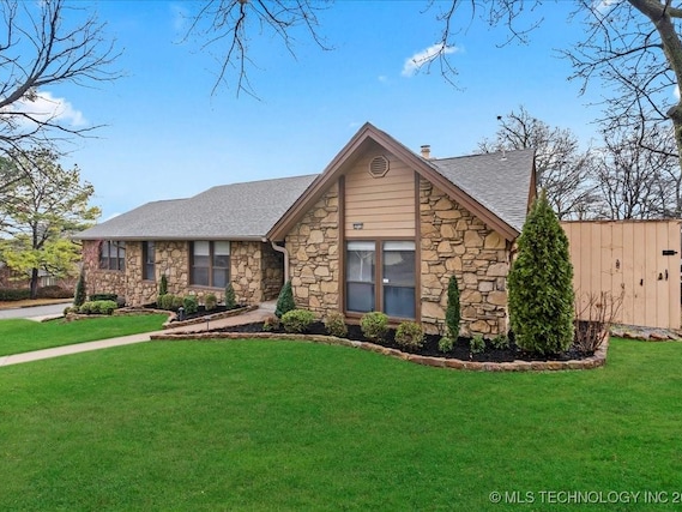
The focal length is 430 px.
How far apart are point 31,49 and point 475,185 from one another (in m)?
8.90

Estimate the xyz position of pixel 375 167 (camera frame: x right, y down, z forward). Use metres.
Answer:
(0.79, -2.04, 9.92)

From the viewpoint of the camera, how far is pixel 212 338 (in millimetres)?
9669

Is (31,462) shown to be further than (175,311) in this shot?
No

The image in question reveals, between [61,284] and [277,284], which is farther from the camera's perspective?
[61,284]

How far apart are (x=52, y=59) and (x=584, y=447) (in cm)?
628

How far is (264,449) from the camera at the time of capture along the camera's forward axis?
4.43 metres

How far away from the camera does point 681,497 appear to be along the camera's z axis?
3494 millimetres

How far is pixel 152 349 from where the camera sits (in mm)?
8933

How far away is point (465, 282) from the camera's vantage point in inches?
345

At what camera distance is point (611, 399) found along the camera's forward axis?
5504 millimetres

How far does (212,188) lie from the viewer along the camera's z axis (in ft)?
69.3

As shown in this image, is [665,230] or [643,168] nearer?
[665,230]

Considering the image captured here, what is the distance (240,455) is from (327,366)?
9.89ft

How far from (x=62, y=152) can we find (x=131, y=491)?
10.9 feet

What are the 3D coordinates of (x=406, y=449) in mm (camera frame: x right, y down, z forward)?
(659, 1942, 4365)

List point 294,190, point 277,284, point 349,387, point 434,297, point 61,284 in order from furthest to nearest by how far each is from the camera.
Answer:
point 61,284
point 294,190
point 277,284
point 434,297
point 349,387

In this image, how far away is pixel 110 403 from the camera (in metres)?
5.89

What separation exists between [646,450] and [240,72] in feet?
17.5

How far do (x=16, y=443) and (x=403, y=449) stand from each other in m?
4.38

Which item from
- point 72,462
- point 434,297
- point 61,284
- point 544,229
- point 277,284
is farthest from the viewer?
point 61,284

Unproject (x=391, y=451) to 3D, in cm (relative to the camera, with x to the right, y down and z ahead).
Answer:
(50, 195, 433)

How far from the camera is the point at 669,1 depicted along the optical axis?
2848mm
